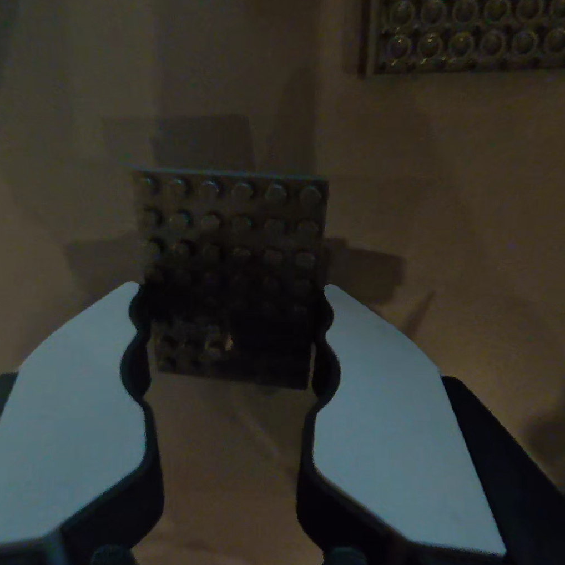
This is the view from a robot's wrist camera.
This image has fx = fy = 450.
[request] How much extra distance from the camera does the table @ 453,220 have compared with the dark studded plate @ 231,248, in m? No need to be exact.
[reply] About 0.04 metres
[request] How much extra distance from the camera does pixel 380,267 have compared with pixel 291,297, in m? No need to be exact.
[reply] About 0.03 metres
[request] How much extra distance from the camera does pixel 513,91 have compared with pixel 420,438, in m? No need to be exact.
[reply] About 0.07 metres
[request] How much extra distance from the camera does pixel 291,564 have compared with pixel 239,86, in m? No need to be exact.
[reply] About 0.03 metres
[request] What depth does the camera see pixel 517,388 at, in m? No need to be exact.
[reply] About 0.17 metres
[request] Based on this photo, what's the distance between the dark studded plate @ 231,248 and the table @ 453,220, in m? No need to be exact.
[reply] About 0.08 metres
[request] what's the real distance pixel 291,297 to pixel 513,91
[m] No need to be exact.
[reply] About 0.09 metres
